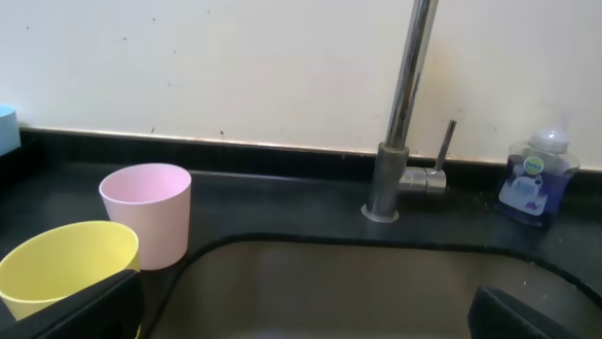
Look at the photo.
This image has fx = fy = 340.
Weighing point x=363, y=121 against point x=44, y=223 for camera distance, the nearer is point x=44, y=223.
The real-world distance between point x=522, y=157 and point x=363, y=121 is approximately twenty-one centimetres.
The straight-line distance between point x=528, y=86 and point x=577, y=260 is twenty-four centimetres.
From where the picture was taken, point x=528, y=86 is about forty-seven centimetres away.
The distance from the camera to point x=116, y=311 is eight centimetres.
The camera's distance to point x=522, y=157 comes out to forty-three centimetres.
The photo places point x=225, y=232 at a depth of thirty-eight centimetres.
